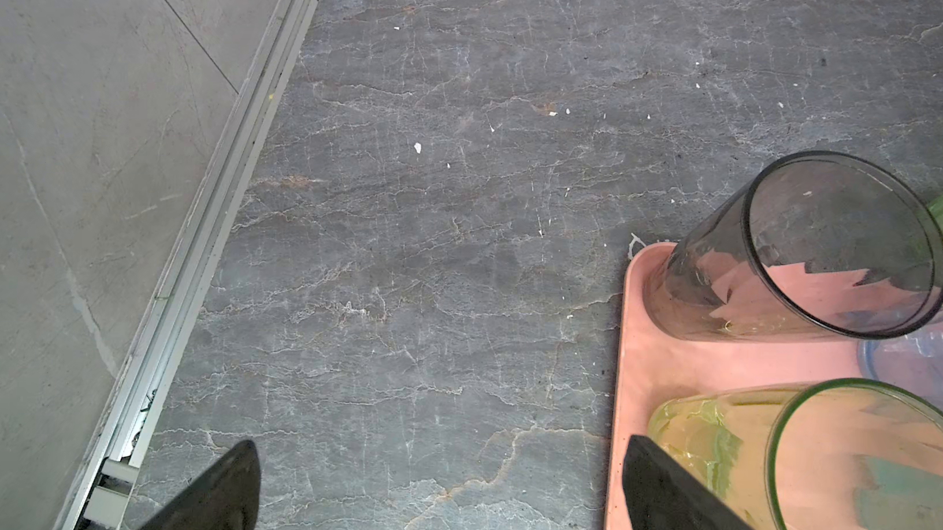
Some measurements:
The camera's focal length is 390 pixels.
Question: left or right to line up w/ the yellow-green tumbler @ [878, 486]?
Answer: right

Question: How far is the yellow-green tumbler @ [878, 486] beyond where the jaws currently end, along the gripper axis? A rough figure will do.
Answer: approximately 2 inches

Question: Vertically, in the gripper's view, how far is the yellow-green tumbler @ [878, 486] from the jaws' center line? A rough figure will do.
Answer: down 3 inches

